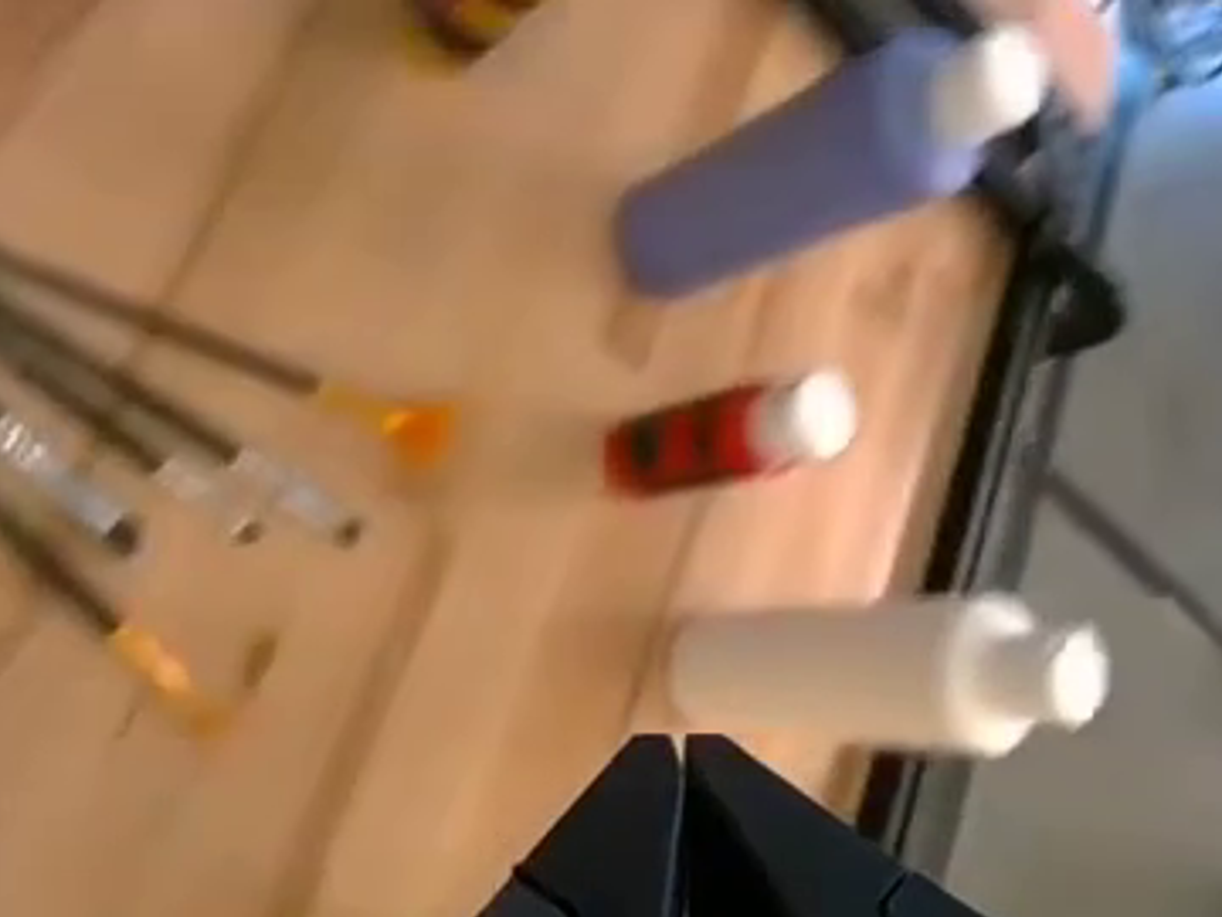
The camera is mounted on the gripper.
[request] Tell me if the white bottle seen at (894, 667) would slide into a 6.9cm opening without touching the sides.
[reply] Yes
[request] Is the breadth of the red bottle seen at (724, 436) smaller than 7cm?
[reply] Yes
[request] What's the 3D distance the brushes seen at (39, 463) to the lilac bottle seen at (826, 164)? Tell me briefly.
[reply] Around 25.3cm, point to point.
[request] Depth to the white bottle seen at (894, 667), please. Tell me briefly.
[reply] Looks like 34.5cm.
